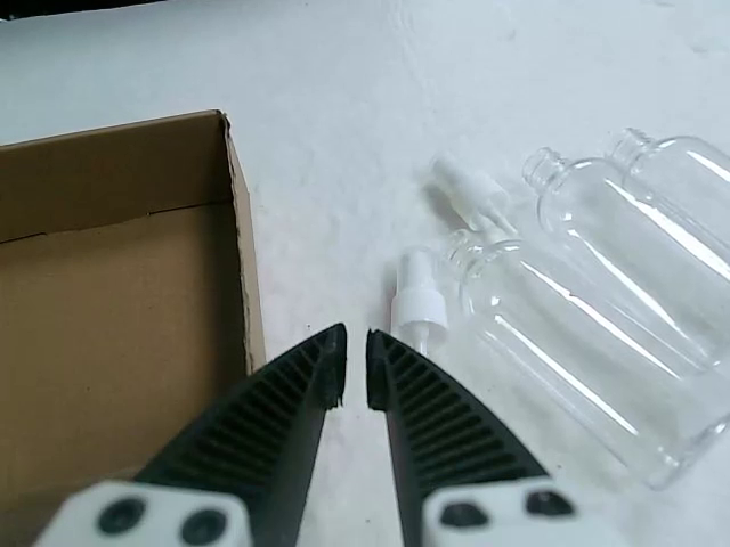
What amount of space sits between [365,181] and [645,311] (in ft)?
0.51

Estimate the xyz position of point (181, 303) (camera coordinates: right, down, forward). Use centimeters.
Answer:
(-9.3, 1.4, 24.8)

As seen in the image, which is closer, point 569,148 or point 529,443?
point 529,443

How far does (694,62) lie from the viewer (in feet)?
1.14

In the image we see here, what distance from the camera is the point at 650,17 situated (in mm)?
383

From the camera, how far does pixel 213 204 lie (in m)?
0.28

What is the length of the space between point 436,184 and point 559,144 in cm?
7.7

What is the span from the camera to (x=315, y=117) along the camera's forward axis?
1.060 ft

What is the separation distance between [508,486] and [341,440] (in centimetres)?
13.8

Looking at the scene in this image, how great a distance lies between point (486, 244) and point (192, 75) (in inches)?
9.31

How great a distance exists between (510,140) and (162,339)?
21.9cm

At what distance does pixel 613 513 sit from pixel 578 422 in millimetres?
33

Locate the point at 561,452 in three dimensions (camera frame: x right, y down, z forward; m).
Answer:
(0.071, 0.068, 0.196)

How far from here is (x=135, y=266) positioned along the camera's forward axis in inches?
10.28

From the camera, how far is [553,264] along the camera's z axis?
0.779 ft

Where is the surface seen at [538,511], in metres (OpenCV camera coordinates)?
(0.023, 0.033, 0.073)

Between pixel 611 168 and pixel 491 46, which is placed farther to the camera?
pixel 491 46

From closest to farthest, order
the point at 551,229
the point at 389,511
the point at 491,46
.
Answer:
the point at 389,511 → the point at 551,229 → the point at 491,46

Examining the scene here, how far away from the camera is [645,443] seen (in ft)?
0.65

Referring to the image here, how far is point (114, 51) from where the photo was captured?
36.7 cm

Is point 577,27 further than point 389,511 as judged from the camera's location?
Yes

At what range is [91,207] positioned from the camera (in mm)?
262

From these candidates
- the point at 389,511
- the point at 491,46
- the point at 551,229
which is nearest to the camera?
the point at 389,511
